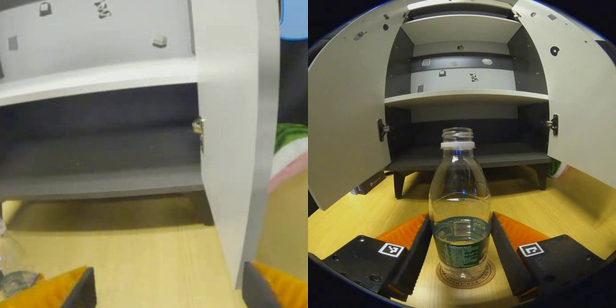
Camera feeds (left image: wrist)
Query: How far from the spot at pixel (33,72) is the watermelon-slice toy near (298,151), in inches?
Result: roughly 26.1in
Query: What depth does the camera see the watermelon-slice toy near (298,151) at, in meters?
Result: Somewhere near 0.540m.
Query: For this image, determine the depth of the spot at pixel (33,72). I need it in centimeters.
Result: It's 66.3cm away.
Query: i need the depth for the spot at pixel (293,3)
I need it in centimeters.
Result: Roughly 59.4cm.
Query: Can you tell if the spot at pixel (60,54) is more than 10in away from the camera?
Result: Yes.
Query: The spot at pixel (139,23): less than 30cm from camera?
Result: No.
